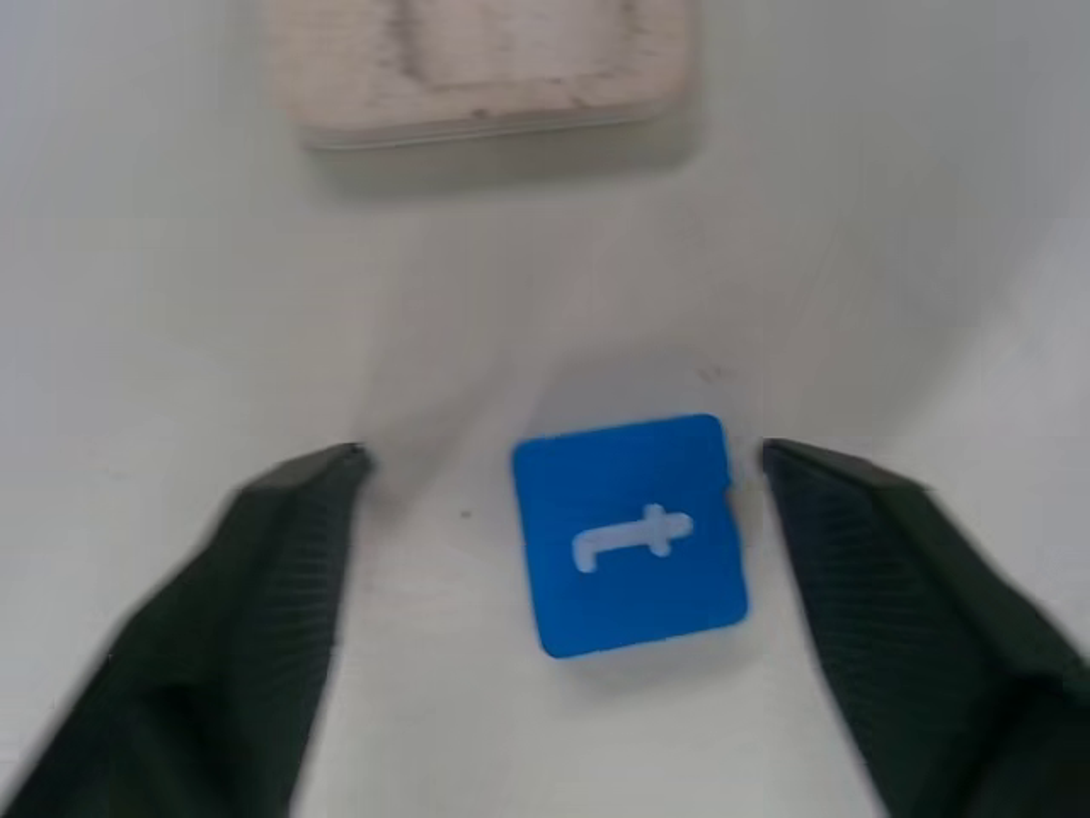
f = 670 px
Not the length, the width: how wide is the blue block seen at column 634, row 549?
Just about 3.0 cm.

